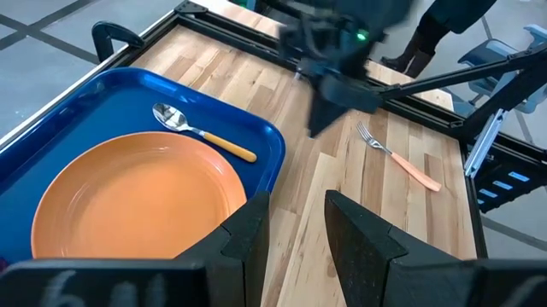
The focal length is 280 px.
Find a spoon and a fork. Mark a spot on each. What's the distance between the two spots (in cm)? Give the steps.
Spoon: pixel (169, 116), depth ≈ 48.8 cm
Fork: pixel (430, 183), depth ≈ 54.7 cm
Difference across the image ≈ 51.1 cm
Depth difference = 54.7 − 48.8 = 5.9 cm
Distance = √(difference across the image² + depth difference²) = √(51.1² + 5.9²) = 51.4 cm
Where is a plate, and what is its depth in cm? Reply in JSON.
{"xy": [141, 196], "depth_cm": 39.1}
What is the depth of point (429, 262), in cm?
5.6
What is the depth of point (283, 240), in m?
0.416
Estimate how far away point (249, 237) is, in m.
0.067
